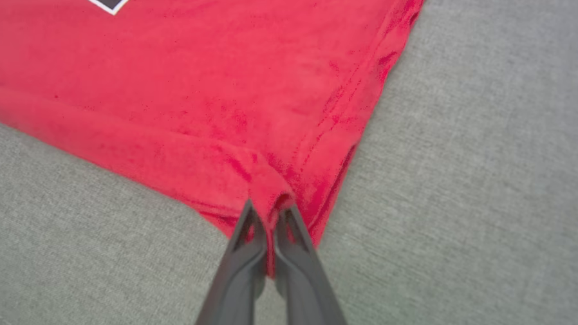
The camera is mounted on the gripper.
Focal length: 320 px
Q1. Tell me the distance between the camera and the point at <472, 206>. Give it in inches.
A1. 5.7

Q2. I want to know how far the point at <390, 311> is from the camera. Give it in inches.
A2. 5.1

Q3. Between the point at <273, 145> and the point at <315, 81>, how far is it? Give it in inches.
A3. 1.6

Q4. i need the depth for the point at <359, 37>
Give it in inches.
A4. 6.9

